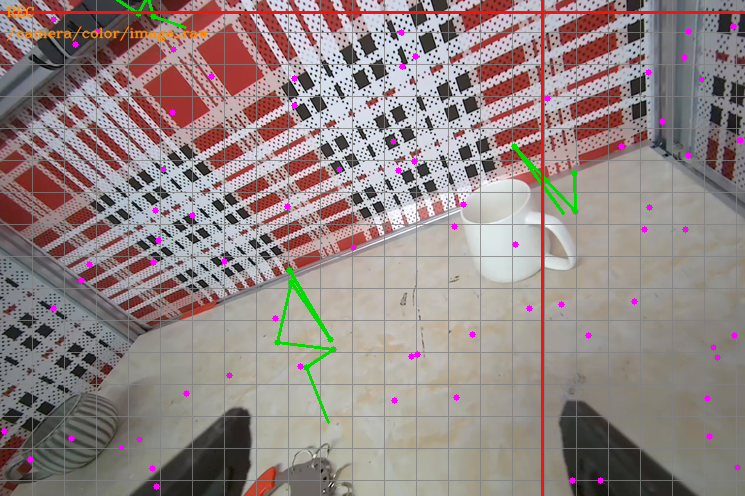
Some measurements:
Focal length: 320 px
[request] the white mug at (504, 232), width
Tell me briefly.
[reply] About 97 mm across.
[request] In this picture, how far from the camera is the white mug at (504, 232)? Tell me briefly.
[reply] The depth is 339 mm.
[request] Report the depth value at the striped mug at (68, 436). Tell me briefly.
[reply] Estimated at 472 mm.
